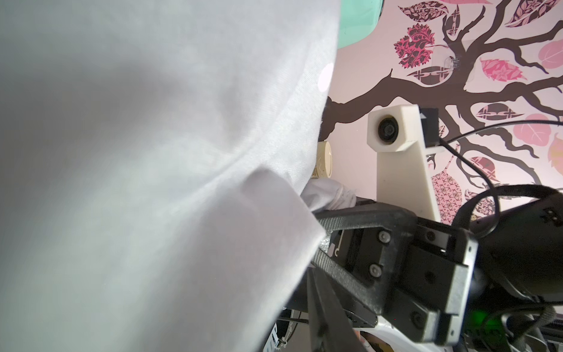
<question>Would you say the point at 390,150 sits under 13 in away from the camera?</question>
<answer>Yes</answer>
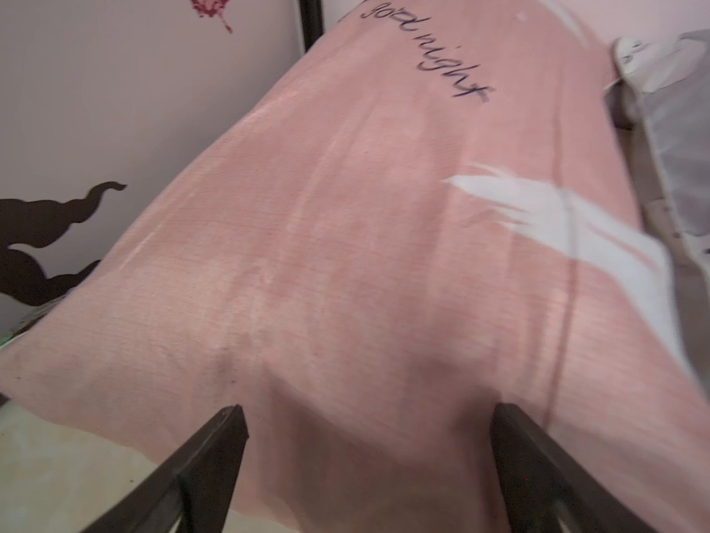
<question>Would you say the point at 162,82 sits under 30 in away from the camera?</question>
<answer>Yes</answer>
